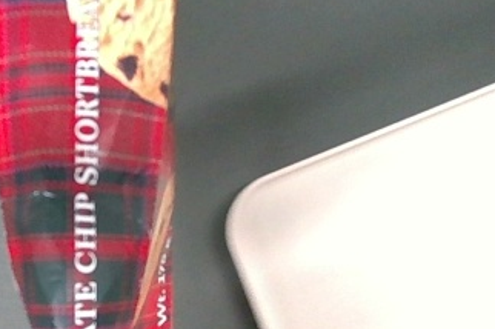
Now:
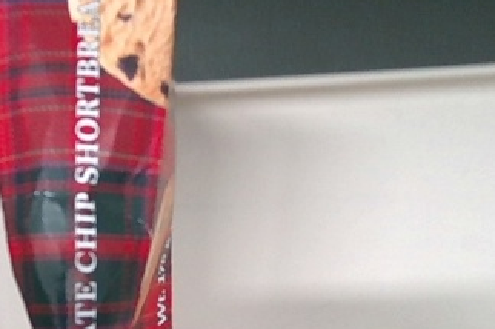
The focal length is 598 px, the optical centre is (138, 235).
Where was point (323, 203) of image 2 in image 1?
[457, 179]
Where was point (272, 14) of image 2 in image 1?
[394, 69]
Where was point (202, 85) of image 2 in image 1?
[365, 130]
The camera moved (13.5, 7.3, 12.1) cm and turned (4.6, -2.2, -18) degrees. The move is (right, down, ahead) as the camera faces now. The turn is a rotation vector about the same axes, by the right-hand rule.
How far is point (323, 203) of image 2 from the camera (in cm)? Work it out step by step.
In image 1: (457, 179)
Lens distortion: small
Without the rotation = (457, 179) rotated by (-4.6, 2.2, 18) degrees = (482, 333)
Parallax in x = 482 - 323 = 159 px
Pixels from centre = 482 - 138 = 344 px
Depth = (focal length × move right - pixels from centre × move ahead) / parallax = (598 × 13.5 - 344 × 12.1) / 159 = (8073 - 4162.4) / 159 = 3910.6 / 159 = 24.6 cm
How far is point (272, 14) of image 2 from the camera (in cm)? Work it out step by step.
In image 1: (394, 69)
Lens distortion: small
Without the rotation = (394, 69) rotated by (-4.6, 2.2, 18) degrees = (449, 207)
Parallax in y = 207 - 14 = 193 px
Pixels from centre = 207 - 235 = -28 px
Depth = (focal length × move down - pixels from centre × move ahead) / parallax = (598 × 7.3 - (-28) × 12.1) / 193 = (4365.4 - (-338.8)) / 193 = 4704.2 / 193 = 24.4 cm
